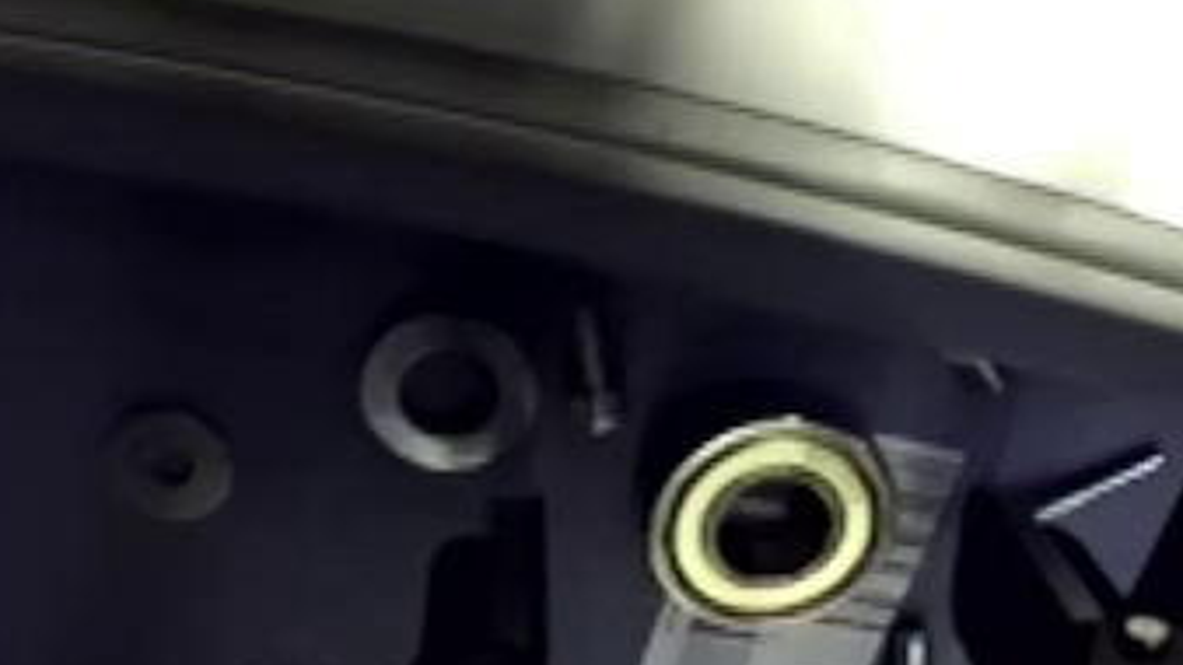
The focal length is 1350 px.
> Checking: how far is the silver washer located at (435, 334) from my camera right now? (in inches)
~6.8 inches
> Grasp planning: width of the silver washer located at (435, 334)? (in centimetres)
~2.3 centimetres
